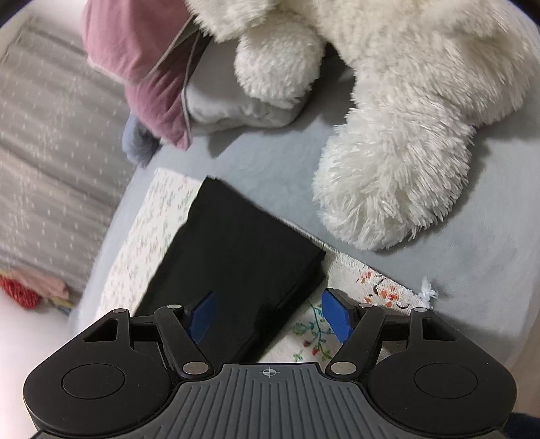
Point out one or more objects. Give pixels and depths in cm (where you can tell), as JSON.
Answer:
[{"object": "pants", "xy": [236, 257], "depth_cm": 20.9}, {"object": "white plush toy", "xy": [405, 135], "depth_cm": 11.0}, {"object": "pink pillow", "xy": [145, 68]}, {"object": "floral cloth", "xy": [314, 334], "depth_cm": 15.2}]

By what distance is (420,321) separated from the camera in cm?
7.6

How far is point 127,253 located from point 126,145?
62.2 cm

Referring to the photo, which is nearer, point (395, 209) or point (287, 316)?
point (395, 209)

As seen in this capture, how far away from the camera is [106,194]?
197.8 centimetres

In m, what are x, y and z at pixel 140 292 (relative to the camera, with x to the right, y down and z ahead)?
(-0.211, 0.091, 0.358)

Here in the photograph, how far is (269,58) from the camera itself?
0.552 ft

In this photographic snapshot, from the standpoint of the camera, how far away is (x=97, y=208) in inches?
77.08

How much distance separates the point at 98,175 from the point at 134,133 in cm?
150.1

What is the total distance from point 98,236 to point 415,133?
102.31 inches

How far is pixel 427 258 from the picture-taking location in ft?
0.386

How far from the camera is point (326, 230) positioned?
160 millimetres

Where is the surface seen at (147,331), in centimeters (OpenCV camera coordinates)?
(-4.6, 3.5, 8.0)

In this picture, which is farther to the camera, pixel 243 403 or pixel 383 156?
pixel 383 156

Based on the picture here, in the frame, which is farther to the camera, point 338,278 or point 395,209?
point 338,278

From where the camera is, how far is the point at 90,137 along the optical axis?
1.741 metres

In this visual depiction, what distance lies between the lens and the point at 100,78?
1618 mm

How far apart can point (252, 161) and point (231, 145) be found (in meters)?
0.081
